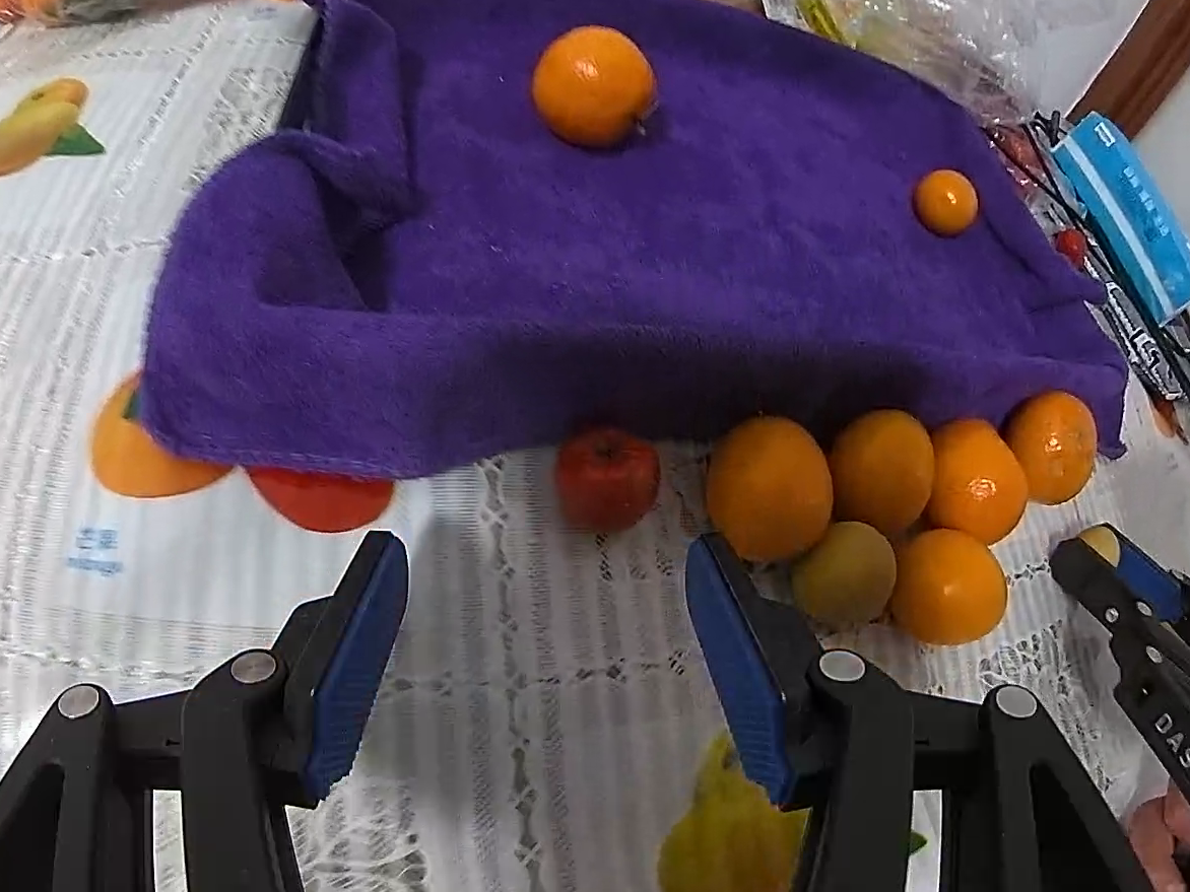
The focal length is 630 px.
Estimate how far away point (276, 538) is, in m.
0.128
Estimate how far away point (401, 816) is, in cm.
10.3
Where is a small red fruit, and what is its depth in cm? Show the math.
Position in the image: (605, 472)
Opposite edges: (554, 479), (659, 479)
Size in the image = 659 - 554 = 105 px
Actual size ≈ 2.3 cm
Depth = focal length × actual size / size in the image = 630 × 2.3 / 105 = 13.8 cm
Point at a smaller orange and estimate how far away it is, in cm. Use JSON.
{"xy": [594, 87], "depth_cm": 18.6}
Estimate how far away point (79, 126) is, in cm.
17.6
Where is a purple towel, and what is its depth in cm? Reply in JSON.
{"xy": [407, 284], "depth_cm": 16.4}
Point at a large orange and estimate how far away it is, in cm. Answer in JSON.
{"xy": [769, 490], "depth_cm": 13.3}
